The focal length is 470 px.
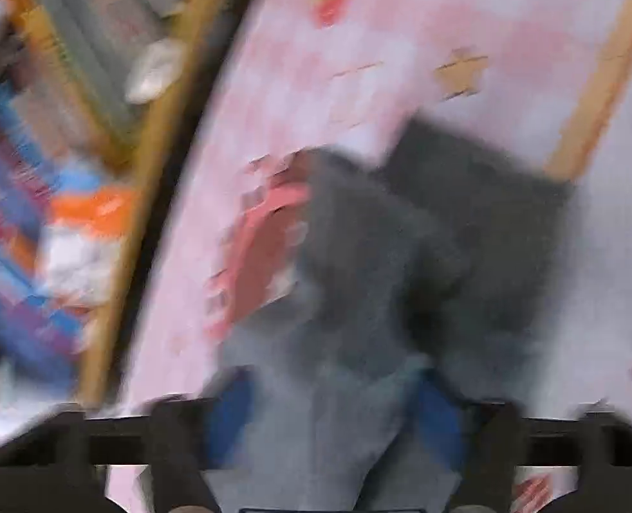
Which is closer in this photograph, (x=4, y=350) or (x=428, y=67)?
(x=428, y=67)

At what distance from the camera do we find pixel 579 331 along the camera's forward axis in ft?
0.473

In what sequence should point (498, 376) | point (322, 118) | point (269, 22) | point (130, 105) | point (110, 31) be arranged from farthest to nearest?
point (130, 105) → point (110, 31) → point (269, 22) → point (322, 118) → point (498, 376)

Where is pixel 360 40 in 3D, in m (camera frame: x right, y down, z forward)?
(0.025, -0.126, 0.260)

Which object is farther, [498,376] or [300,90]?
[300,90]

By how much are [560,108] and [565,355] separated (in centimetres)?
9.1

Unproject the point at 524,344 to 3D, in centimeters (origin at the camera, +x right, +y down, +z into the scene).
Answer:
(7.1, 3.0, 15.2)

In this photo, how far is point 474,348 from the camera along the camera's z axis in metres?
0.159

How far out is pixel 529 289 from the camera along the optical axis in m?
0.150

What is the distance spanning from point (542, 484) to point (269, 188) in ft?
0.792

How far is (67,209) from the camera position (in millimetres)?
443

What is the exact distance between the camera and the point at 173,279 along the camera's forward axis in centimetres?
43.8

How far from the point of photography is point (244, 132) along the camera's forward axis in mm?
359

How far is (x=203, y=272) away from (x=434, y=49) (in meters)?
0.253

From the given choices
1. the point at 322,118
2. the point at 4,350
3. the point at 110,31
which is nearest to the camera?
the point at 322,118

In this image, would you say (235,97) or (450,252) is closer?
(450,252)

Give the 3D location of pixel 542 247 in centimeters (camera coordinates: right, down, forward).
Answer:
(7.5, -0.3, 14.8)

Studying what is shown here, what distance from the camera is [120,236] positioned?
0.485 m

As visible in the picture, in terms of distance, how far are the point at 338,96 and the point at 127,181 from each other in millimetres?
293

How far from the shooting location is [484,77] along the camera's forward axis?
0.620 feet

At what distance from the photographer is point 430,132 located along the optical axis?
0.617 ft

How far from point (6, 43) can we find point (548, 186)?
0.474m

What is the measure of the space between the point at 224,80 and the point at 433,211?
29.8 centimetres
